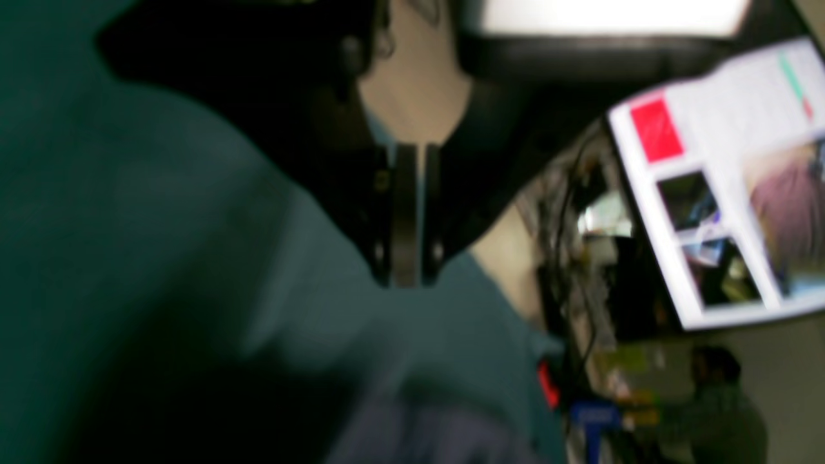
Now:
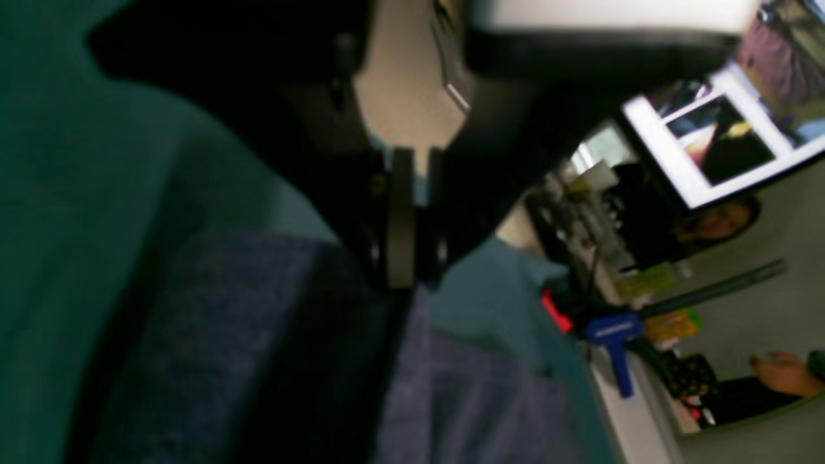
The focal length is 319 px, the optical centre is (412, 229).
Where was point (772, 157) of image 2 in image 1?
[762, 305]
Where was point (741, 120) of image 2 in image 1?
[741, 259]
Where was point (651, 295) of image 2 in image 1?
[623, 374]
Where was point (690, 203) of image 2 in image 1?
[684, 323]
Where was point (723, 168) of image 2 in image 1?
[717, 299]
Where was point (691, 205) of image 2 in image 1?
[685, 325]
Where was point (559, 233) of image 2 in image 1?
[562, 309]
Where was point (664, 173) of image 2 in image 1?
[666, 288]
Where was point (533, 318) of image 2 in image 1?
[530, 393]
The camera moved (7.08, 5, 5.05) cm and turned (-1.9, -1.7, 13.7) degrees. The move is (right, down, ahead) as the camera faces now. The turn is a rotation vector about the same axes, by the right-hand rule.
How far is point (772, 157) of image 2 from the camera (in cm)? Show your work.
In image 1: (762, 305)
Lens distortion: too large to triangulate
Depth ≈ 38.5 cm
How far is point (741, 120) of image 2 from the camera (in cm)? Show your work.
In image 1: (741, 259)
Lens distortion: too large to triangulate
Depth ≈ 41.2 cm
